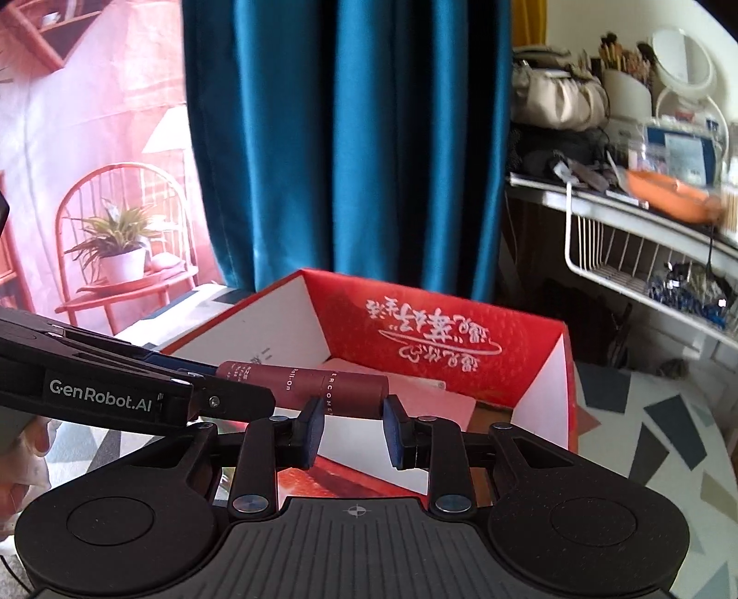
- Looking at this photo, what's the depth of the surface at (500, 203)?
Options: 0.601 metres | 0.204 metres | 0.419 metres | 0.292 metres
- 0.419 metres
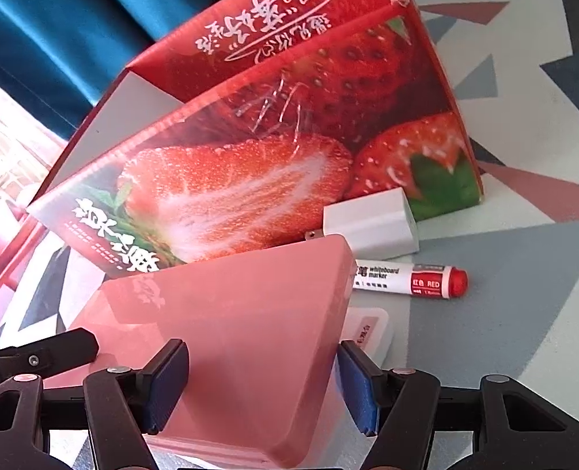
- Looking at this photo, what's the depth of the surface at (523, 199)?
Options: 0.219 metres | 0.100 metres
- 0.219 metres
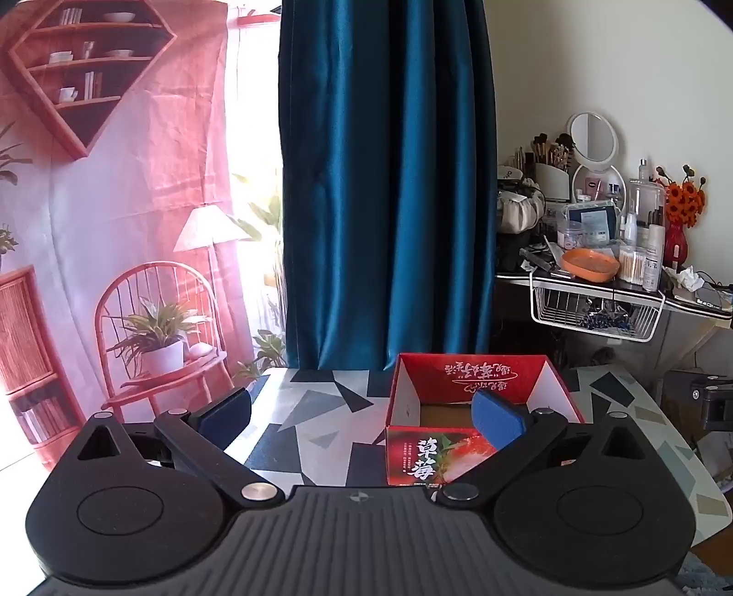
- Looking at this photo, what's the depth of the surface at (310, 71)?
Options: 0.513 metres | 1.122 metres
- 0.513 metres
